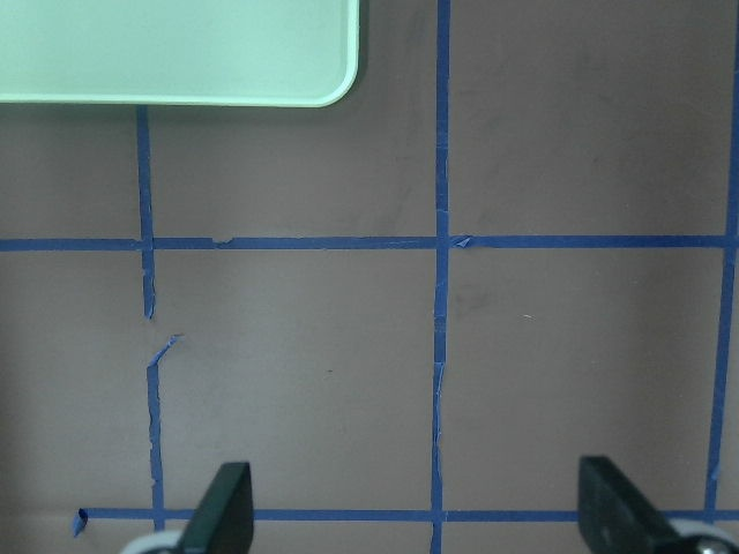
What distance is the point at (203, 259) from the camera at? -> Roughly 443mm.
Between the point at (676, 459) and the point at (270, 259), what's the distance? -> 387mm or so.
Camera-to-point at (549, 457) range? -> The point at (549, 457) sits about 461mm away.
